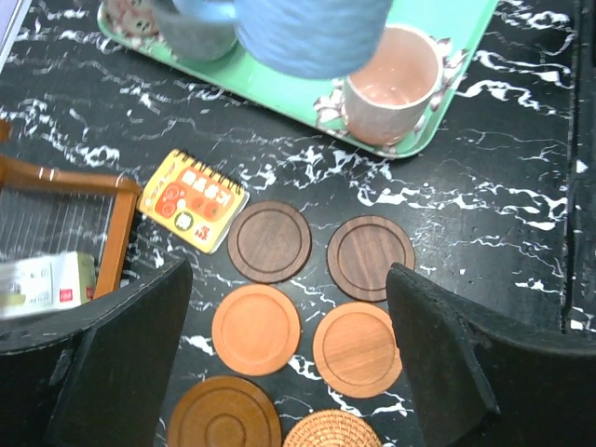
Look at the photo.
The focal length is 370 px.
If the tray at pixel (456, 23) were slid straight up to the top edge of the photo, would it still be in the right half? yes
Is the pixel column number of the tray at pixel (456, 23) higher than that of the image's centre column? yes
